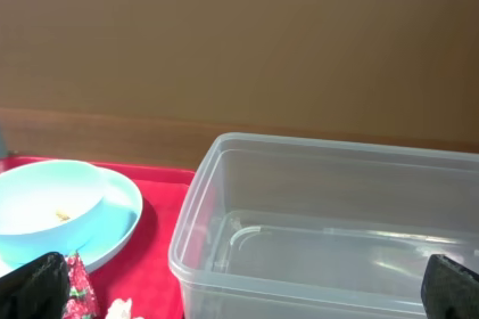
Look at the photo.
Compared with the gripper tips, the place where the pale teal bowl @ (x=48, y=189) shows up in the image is higher.
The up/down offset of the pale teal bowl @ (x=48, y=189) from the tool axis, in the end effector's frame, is 150 mm down.
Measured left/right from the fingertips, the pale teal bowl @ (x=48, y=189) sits 219 mm to the left.
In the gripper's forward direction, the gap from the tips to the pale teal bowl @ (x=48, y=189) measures 269 mm.
